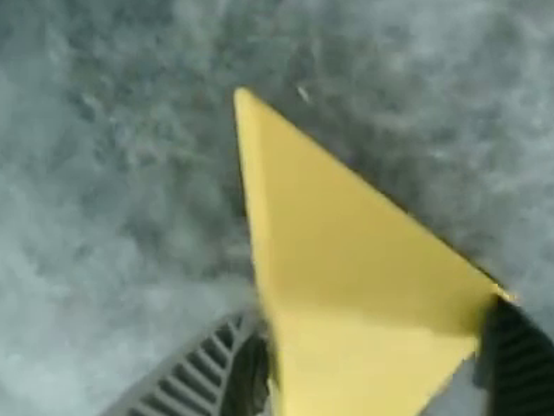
**From the yellow triangle at (348, 311), how far is the surface at (487, 124)?
1) 0.8 in
2) 1.6 in**
2

**Of the surface at (453, 390) and the surface at (487, 124), which lies nearer to the camera?
1) the surface at (487, 124)
2) the surface at (453, 390)**
1

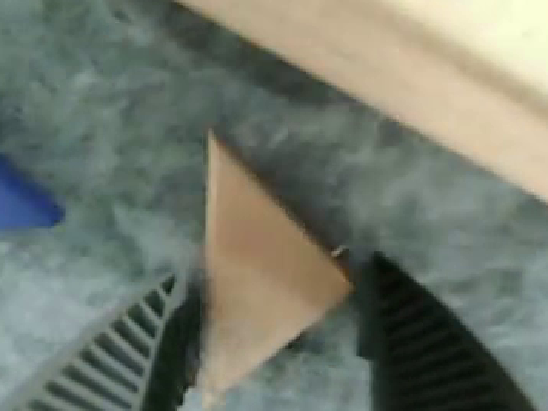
**From the triangle at (257, 276), how far is the tray at (442, 110)?
1) 5.5 in
2) 1.6 in
3) 2.9 in
4) 0.8 in**
2

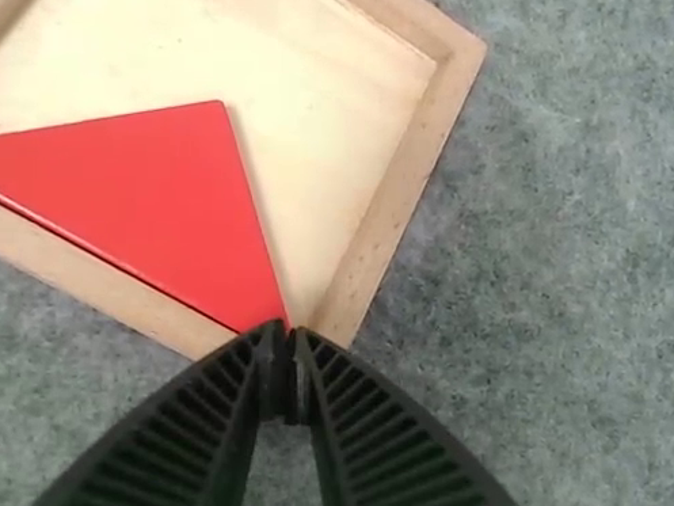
**From the surface at (111, 422), how far is the red triangle at (133, 210)?
1) 0.9 in
2) 0.4 in
3) 4.2 in
4) 2.0 in**
4

